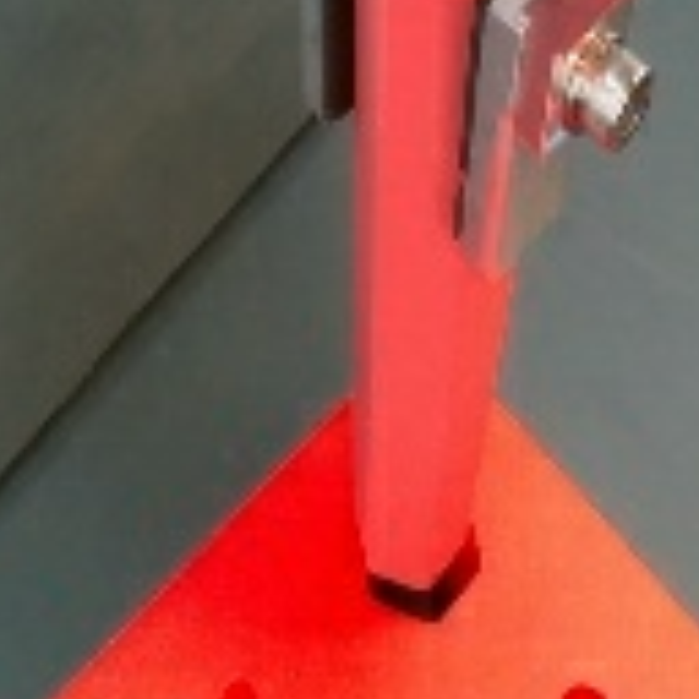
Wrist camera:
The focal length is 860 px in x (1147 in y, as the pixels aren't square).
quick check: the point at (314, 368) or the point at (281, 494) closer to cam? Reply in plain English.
I'd say the point at (281, 494).
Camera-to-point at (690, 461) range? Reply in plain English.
Roughly 31.4 centimetres.
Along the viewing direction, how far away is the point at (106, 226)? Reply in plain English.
32.3 centimetres, roughly.
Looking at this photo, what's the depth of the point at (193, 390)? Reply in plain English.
The camera is 32.7 centimetres from the point at (193, 390).
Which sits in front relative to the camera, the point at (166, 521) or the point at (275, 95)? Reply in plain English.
Pretty sure it's the point at (166, 521).
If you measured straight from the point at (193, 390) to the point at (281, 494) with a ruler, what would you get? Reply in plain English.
Around 8.5 centimetres, point to point.
